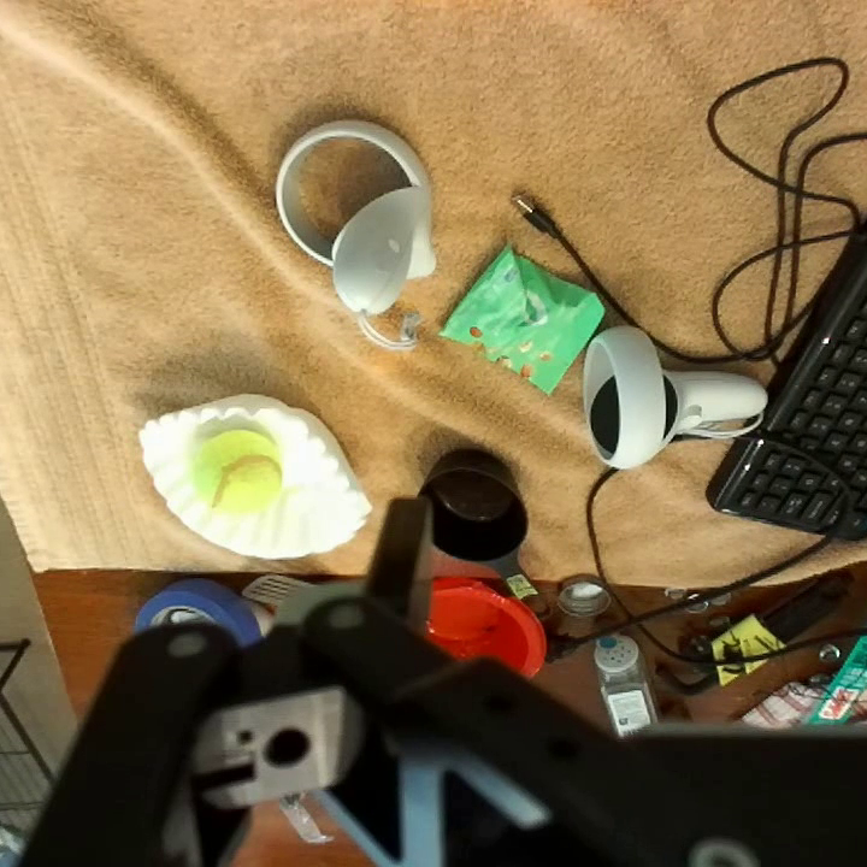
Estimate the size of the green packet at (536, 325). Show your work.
Physical size ≈ 8.5 cm
Opposite edges: (471, 289), (581, 350)
Size in the image = √((581 − 471)² + (350 − 289)²) = 126 px
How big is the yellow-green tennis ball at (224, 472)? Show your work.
Physical size ≈ 6.1 cm
Opposite edges: (192, 472), (281, 472)
Size in the image = 281 − 192 = 89 px
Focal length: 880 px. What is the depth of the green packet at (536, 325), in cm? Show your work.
Distance from the camera = focal length × physical size / size in the image = 880 × 8.5 / 126 = 59.4 cm
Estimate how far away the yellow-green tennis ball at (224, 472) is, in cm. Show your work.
Distance from the camera = focal length × physical size / size in the image = 880 × 6.1 / 89 = 60.3 cm
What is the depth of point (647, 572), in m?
0.74
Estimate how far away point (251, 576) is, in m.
0.75
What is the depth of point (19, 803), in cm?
214.2
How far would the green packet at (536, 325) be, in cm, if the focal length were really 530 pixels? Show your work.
Distance from the camera = focal length × physical size / size in the image = 530 × 8.5 / 126 = 35.8 cm
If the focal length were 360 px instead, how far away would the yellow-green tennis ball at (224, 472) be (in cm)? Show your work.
Distance from the camera = focal length × physical size / size in the image = 360 × 6.1 / 89 = 24.7 cm
